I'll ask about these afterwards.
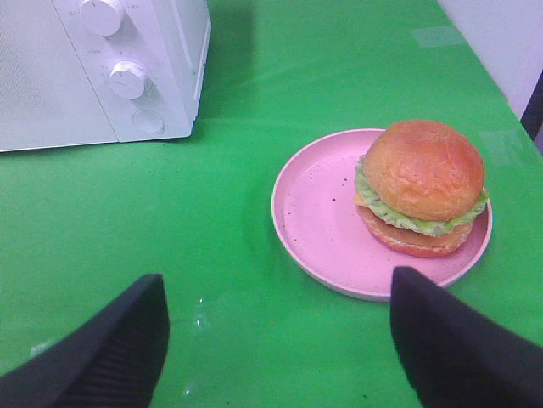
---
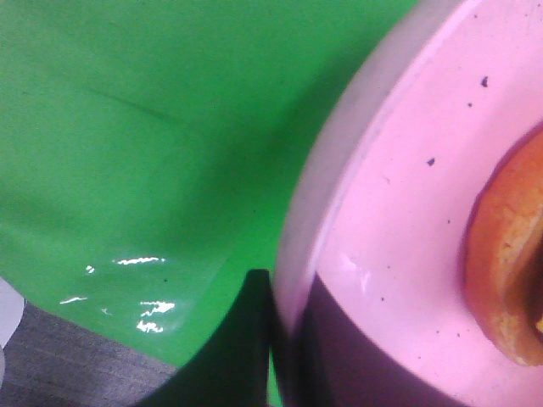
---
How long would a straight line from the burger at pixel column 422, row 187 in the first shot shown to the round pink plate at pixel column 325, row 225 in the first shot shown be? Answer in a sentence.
They're about 11.8 cm apart.
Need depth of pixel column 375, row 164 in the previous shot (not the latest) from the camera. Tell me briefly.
Estimated at 36.1 cm.
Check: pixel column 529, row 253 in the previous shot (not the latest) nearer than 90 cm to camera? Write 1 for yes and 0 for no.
1
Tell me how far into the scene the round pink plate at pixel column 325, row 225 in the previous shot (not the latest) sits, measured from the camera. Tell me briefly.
42.5 cm.
